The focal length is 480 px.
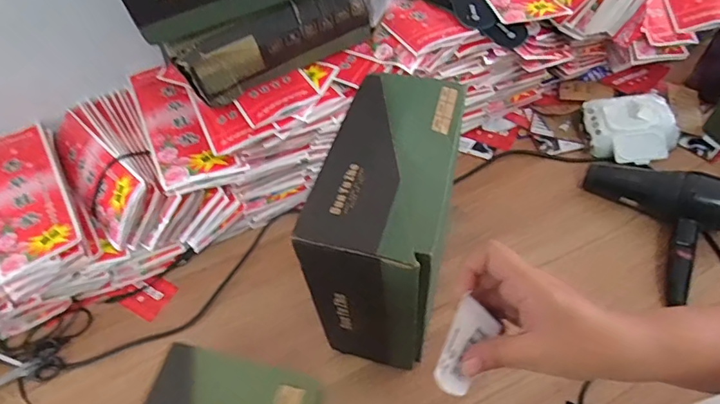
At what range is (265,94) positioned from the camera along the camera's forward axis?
74.8 centimetres

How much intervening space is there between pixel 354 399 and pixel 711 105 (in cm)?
87.6

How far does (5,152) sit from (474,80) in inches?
32.23

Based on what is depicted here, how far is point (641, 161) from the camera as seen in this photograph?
2.800 feet

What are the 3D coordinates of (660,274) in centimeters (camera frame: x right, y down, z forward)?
(47.5, 11.5, 75.9)

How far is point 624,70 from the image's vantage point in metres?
0.954

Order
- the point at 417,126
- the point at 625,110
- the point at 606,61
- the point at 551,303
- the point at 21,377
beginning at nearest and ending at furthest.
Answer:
the point at 551,303
the point at 417,126
the point at 21,377
the point at 625,110
the point at 606,61

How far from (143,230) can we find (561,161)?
74.6cm

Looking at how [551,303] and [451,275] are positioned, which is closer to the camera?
[551,303]

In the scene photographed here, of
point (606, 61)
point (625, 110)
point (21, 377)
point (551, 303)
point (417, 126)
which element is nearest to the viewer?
point (551, 303)

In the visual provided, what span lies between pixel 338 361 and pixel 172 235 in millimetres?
342

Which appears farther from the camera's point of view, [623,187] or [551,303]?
[623,187]

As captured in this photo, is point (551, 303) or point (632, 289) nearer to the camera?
point (551, 303)

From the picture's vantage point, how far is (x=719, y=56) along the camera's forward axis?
895mm

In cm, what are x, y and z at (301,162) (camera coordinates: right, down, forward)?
(-9.9, -6.7, 81.0)

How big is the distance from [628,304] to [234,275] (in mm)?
637

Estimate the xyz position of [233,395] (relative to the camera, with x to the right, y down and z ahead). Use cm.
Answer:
(-10.1, 15.4, 38.2)

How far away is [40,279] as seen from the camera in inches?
28.46

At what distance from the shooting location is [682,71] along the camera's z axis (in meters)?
1.084

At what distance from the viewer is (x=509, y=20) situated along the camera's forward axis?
0.768 metres

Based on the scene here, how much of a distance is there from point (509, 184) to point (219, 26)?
55.1 cm

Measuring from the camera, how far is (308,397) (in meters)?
0.386

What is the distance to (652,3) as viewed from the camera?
0.888 m
